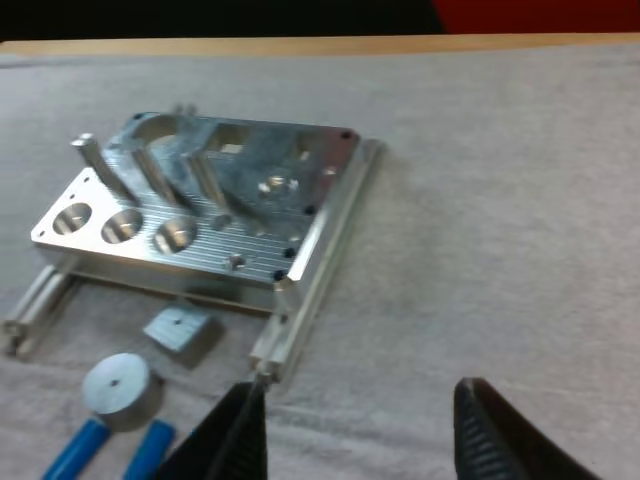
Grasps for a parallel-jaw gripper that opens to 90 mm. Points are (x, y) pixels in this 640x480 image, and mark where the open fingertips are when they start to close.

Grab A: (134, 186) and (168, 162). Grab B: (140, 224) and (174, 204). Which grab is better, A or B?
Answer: A

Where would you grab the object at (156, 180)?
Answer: [[129, 182], [170, 163]]

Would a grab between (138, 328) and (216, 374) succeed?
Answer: Yes

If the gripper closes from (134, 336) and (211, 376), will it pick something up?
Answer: Yes

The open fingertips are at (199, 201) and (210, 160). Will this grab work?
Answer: Yes

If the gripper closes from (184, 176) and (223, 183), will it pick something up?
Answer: Yes

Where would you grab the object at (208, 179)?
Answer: [[186, 181], [222, 178]]

